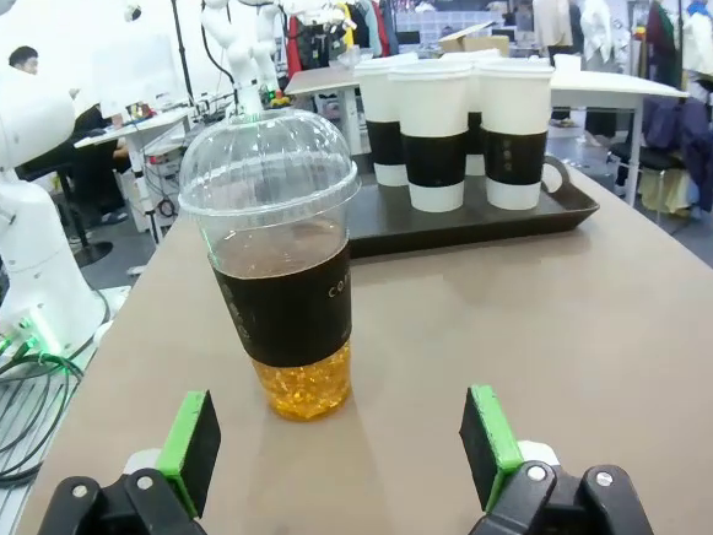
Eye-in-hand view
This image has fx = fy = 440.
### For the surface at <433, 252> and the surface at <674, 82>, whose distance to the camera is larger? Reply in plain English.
Of the pair the surface at <433, 252> and the surface at <674, 82>, the one farther out is the surface at <674, 82>.

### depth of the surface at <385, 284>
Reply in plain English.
The depth of the surface at <385, 284> is 39.4 cm.

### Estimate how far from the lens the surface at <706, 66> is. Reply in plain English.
The surface at <706, 66> sits 257.9 cm from the camera.

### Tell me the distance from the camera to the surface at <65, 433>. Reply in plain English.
Measured from the camera, the surface at <65, 433> is 26.1 cm away.

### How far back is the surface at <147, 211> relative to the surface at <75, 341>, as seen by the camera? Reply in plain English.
The front-to-back separation from the surface at <75, 341> back to the surface at <147, 211> is 184.4 cm.

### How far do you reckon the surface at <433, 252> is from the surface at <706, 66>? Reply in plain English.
The Euclidean distance from the surface at <433, 252> to the surface at <706, 66> measures 391.3 cm.

